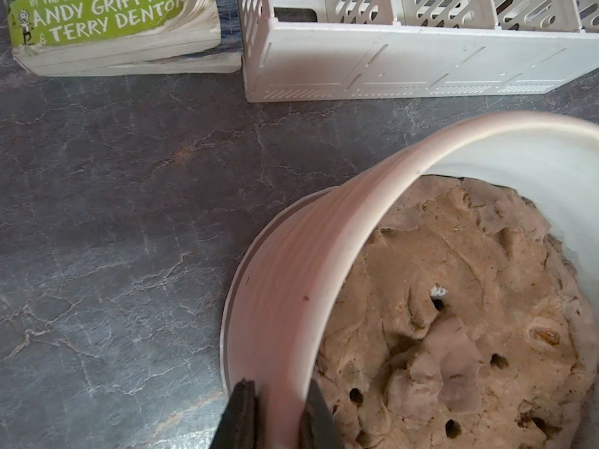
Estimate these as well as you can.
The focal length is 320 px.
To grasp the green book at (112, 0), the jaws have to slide left.
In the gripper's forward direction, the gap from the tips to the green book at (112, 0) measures 18.4 centimetres.
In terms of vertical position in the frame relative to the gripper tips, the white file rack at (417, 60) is further up.
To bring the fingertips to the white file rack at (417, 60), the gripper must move 10.6 centimetres to the right, 7.3 centimetres up and 20.1 centimetres forward.
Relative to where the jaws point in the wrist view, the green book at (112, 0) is 10.8 centimetres up.
